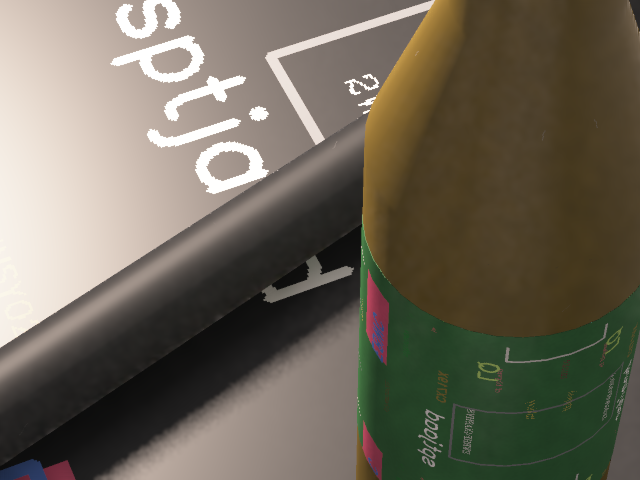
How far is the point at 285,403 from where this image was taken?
0.51 metres

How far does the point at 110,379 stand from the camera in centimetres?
49.2

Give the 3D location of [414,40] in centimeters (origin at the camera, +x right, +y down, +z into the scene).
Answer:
(1.7, -3.7, 36.1)

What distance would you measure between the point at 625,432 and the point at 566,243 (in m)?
0.15

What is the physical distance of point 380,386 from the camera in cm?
41.6

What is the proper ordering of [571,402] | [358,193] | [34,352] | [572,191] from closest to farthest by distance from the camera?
[572,191], [571,402], [34,352], [358,193]

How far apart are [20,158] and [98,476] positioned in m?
0.11

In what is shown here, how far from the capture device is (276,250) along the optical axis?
0.51 m

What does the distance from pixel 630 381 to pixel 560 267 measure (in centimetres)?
15.6

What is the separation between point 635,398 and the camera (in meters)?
0.51

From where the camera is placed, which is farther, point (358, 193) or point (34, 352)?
point (358, 193)

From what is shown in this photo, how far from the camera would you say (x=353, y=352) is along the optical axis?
1.688 ft

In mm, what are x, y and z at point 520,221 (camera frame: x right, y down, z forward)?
(36, -3, 354)

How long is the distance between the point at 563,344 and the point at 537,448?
0.122 ft

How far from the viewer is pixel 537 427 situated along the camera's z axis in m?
0.40

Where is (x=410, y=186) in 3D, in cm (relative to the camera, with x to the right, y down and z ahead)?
(1.7, -1.0, 36.1)

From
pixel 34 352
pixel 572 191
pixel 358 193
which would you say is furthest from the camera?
pixel 358 193

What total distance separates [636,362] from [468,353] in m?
0.14

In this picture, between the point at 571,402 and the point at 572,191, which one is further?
the point at 571,402

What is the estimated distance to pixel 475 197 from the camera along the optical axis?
35.3cm

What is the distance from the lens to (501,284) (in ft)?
1.19

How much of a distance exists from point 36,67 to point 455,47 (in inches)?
10.19

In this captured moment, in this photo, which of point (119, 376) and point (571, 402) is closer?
point (571, 402)
